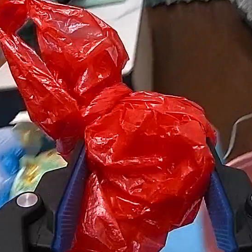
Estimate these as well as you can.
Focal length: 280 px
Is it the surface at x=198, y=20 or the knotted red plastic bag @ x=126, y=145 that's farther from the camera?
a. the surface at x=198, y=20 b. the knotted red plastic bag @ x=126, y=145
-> a. the surface at x=198, y=20
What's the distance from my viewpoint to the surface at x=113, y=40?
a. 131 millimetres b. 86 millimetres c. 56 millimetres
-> a. 131 millimetres
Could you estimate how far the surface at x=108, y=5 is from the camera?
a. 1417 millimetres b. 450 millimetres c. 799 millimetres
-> c. 799 millimetres
